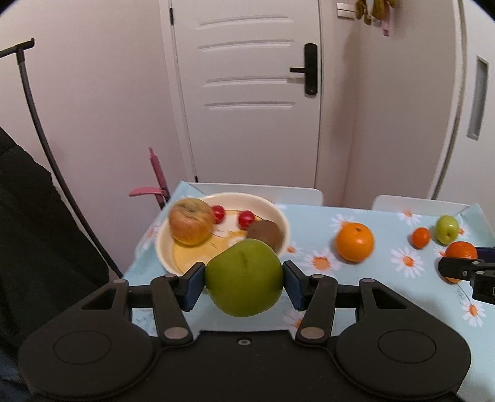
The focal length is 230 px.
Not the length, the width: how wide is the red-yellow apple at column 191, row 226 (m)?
about 0.070 m
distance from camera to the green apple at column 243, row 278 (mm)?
about 122 mm
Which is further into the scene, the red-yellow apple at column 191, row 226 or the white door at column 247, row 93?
the white door
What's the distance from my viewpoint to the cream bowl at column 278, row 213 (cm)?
about 36.7 cm
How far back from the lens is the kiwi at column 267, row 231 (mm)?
about 327 mm
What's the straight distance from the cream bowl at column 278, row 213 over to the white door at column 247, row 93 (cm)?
about 98.1 cm
